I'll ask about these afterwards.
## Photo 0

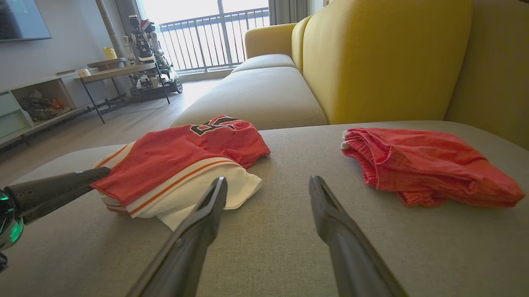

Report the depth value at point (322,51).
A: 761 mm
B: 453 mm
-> A
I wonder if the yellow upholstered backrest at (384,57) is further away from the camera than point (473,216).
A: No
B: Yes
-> B
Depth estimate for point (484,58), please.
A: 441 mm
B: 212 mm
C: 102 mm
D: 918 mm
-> A
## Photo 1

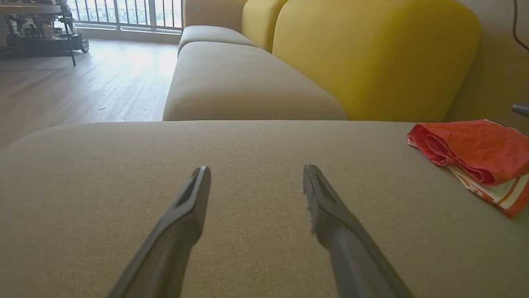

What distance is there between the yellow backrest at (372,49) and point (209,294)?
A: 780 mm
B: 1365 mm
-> A
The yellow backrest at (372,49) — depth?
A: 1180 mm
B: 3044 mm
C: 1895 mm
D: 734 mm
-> D
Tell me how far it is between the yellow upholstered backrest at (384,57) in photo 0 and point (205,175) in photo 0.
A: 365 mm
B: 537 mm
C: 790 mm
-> B
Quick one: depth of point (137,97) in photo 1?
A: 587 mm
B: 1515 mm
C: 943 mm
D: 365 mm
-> B
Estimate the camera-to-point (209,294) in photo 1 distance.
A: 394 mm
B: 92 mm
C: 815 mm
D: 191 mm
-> D
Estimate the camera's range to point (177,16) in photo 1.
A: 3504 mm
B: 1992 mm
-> A
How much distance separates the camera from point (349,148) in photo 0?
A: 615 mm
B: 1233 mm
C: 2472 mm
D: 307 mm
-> D
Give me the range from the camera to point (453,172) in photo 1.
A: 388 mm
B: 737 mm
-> A
